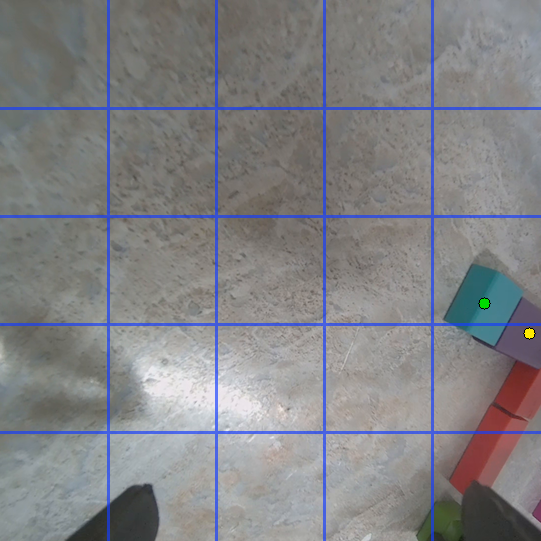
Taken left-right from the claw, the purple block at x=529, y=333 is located 4.8 inches right.
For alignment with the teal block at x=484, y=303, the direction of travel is right.
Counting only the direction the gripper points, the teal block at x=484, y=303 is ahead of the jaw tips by 3.0 inches.
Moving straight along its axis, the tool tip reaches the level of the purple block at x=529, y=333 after 3.7 inches.
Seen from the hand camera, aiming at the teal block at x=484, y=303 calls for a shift up.
